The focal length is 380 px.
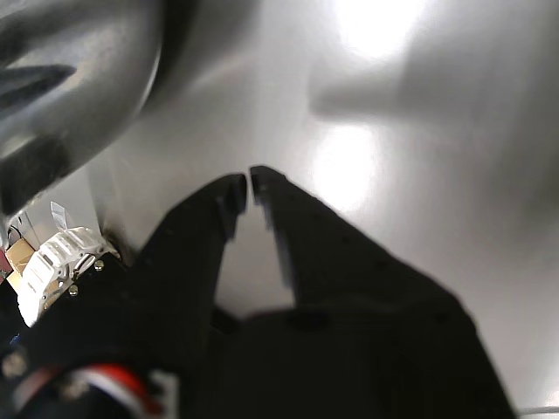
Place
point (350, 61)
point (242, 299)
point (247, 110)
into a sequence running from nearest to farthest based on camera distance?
point (350, 61) → point (247, 110) → point (242, 299)

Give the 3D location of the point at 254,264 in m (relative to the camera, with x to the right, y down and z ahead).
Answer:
(-0.009, 0.029, 0.212)

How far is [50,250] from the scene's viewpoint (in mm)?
253

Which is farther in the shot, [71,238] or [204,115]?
[71,238]

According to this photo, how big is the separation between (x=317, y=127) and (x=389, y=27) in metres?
0.050

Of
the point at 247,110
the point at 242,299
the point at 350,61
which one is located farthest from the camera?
the point at 242,299

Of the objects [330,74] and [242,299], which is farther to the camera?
[242,299]

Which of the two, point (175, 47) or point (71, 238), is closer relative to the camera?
point (175, 47)

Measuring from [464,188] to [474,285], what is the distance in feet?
0.152

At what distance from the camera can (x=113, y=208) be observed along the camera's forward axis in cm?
27.0

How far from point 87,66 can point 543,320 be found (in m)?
0.205

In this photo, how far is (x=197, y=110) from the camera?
16.6cm

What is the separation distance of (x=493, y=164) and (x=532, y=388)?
0.136m

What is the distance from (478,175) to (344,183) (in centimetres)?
5.4

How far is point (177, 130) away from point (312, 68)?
83 mm

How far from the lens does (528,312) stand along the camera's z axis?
0.406 ft

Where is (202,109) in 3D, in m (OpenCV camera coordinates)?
(-0.031, -0.047, 0.165)

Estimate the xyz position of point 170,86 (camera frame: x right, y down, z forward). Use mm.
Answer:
(-47, -59, 166)

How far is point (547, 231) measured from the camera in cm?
10.3

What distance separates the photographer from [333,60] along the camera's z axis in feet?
0.390

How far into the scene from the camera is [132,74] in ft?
0.424

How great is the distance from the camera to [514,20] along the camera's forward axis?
0.248 feet

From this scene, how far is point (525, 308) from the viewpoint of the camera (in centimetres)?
12.4
